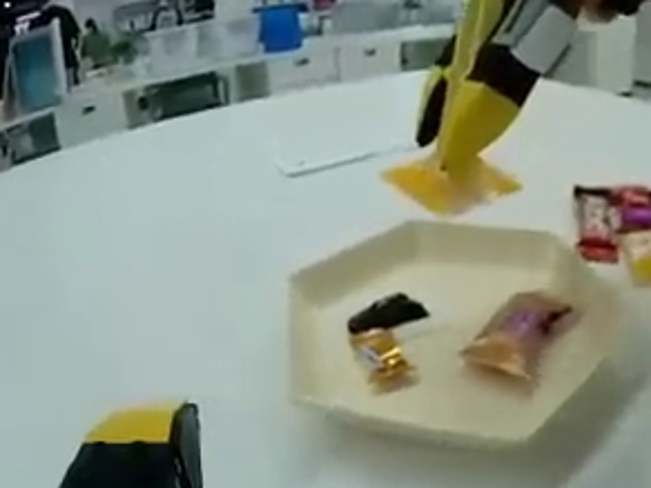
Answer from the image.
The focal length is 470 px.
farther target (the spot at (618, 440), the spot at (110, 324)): spot at (110, 324)
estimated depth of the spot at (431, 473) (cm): 20.7
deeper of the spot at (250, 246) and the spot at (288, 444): spot at (250, 246)
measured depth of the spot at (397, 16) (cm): 407.7
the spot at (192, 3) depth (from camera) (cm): 580.7
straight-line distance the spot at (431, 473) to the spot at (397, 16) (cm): 451.6
